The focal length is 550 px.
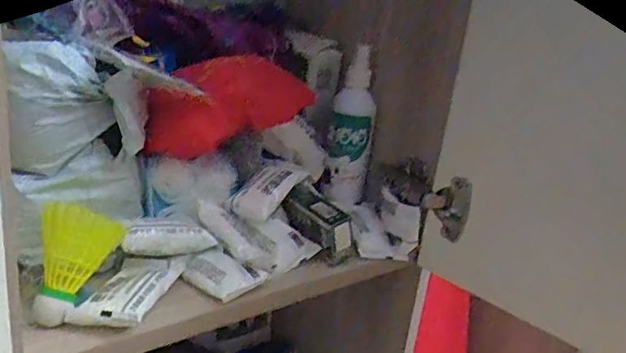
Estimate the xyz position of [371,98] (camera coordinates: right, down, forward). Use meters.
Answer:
(0.065, -0.085, 0.599)

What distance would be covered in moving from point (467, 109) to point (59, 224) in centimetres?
34.3

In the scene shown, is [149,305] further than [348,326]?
No

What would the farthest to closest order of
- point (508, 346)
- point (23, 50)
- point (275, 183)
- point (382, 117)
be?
point (508, 346) → point (382, 117) → point (275, 183) → point (23, 50)

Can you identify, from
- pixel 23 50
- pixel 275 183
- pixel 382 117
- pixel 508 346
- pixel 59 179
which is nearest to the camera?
pixel 23 50

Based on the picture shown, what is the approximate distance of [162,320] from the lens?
1.355ft

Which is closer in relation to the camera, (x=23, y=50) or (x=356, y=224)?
(x=23, y=50)

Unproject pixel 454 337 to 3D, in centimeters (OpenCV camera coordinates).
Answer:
(28.9, 32.9, 111.9)

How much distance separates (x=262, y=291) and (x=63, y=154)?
0.189m

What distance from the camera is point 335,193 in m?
0.615

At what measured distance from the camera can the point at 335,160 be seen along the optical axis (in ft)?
1.986

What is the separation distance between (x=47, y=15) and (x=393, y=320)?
0.479m

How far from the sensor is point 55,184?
41.7 centimetres

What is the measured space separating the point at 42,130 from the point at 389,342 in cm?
45.9

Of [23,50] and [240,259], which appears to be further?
[240,259]

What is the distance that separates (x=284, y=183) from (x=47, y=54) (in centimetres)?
23.8

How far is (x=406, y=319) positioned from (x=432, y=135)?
0.222 meters

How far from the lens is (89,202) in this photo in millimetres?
445

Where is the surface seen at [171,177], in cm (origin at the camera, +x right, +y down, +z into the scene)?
(-12.5, 0.1, 48.3)

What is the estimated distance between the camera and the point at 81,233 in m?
0.390

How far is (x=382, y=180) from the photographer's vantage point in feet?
1.961

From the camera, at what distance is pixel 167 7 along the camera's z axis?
0.512 meters

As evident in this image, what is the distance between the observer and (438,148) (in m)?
0.541
